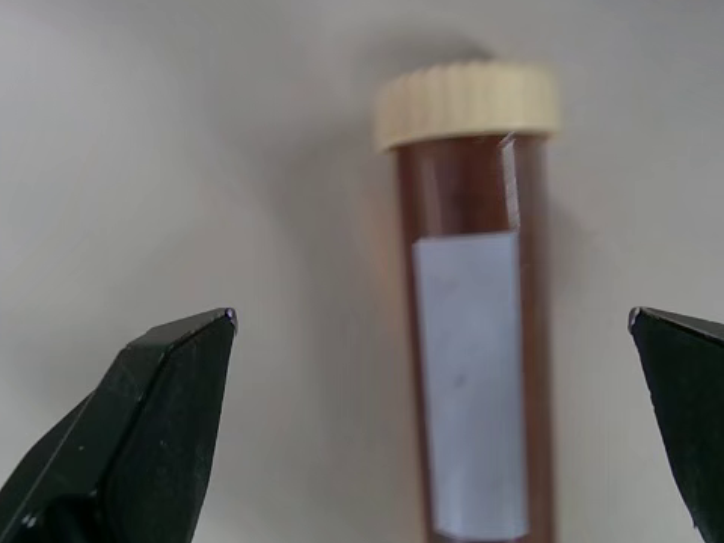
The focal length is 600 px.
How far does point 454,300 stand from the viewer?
11.1 centimetres

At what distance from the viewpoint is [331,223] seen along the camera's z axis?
12.4 cm

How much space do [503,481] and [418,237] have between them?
5.0 centimetres

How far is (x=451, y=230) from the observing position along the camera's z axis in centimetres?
11.0

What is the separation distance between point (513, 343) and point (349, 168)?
1.90 inches

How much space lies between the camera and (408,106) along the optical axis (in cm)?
11.1

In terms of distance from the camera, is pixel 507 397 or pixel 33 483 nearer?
pixel 33 483

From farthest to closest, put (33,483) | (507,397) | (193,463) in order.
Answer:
(507,397) → (193,463) → (33,483)

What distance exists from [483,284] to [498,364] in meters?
0.015

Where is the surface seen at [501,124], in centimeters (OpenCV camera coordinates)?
(2.5, -2.6, 10.6)

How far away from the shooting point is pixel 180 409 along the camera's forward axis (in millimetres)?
78

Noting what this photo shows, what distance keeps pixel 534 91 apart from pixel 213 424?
8.0cm

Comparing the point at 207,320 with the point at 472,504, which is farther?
the point at 472,504

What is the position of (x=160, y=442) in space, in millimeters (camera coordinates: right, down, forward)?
(-24, 21, 71)

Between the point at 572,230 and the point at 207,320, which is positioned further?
the point at 572,230

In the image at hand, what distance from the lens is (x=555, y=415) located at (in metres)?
0.126

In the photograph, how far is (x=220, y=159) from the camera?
0.401 feet

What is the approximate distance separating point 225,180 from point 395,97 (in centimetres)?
3.8

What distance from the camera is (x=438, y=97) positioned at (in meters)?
0.107

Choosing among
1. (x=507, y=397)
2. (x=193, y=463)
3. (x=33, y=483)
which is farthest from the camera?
(x=507, y=397)

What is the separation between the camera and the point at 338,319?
0.124 metres

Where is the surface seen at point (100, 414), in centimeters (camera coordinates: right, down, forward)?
(-3.0, 1.6, 6.8)

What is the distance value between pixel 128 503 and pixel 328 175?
77 mm
